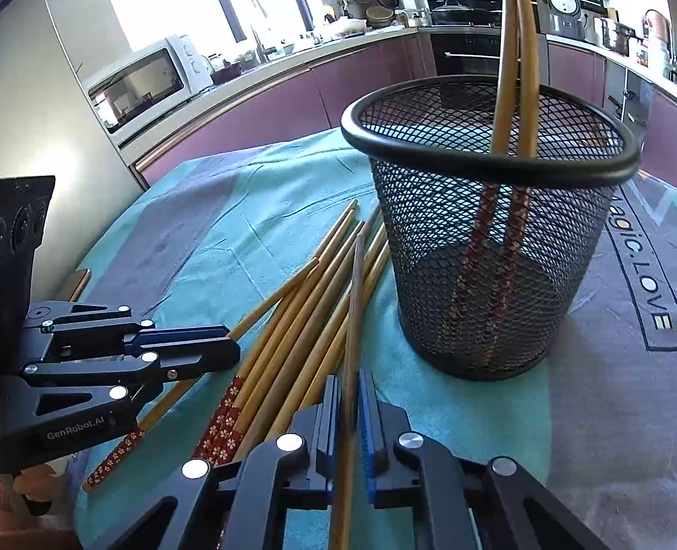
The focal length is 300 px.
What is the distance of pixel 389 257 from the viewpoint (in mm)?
170

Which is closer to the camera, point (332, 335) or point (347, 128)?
point (347, 128)

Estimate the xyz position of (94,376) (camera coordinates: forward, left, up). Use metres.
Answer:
(0.086, 0.097, -0.036)

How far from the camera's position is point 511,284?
0.246 ft

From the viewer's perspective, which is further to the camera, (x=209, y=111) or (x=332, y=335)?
(x=209, y=111)

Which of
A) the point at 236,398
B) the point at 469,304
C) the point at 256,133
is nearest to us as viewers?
the point at 469,304

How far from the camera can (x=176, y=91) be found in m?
0.698

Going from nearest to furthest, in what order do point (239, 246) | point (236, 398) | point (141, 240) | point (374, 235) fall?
1. point (236, 398)
2. point (374, 235)
3. point (239, 246)
4. point (141, 240)

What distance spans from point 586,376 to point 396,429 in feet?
0.300

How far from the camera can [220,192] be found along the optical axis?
29.0 cm

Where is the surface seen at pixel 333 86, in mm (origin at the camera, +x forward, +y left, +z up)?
(1036, 24, 751)

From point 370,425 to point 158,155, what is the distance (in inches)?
27.95

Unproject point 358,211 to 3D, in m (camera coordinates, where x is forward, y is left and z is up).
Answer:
(0.207, -0.014, 0.044)

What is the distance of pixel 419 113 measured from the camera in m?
0.103

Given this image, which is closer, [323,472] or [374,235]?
[323,472]

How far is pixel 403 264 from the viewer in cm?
10.0

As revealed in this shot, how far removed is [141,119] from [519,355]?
3.152 feet

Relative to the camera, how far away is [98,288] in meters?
0.262

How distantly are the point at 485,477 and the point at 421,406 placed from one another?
0.175ft

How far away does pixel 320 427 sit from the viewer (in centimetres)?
8.2

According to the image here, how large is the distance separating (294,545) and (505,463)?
0.282 feet

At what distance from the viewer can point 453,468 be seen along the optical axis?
0.058 m

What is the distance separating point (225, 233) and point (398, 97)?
185 mm
